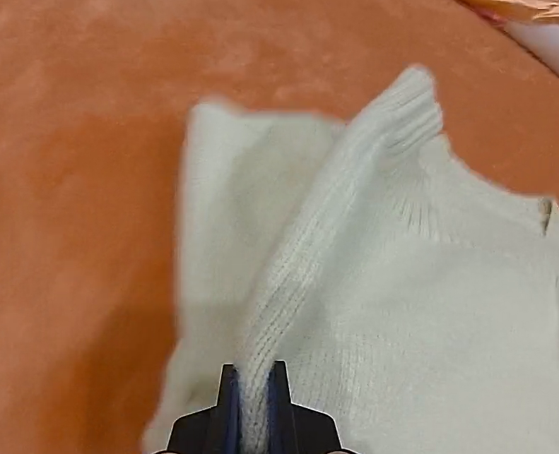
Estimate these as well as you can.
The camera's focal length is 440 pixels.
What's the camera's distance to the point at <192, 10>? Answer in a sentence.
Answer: From where the picture was taken, the point at <192, 10> is about 38.5 cm away.
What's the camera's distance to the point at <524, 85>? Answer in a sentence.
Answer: From where the picture was taken, the point at <524, 85> is about 66.0 cm away.
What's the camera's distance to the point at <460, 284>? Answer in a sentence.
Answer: From where the picture was taken, the point at <460, 284> is about 25.7 cm away.
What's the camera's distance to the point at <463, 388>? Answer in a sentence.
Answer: From where the picture was taken, the point at <463, 388> is about 21.0 cm away.
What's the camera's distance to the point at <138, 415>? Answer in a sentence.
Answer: From where the picture was taken, the point at <138, 415> is about 16.5 cm away.
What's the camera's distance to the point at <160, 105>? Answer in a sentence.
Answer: From where the picture was taken, the point at <160, 105> is about 28.6 cm away.
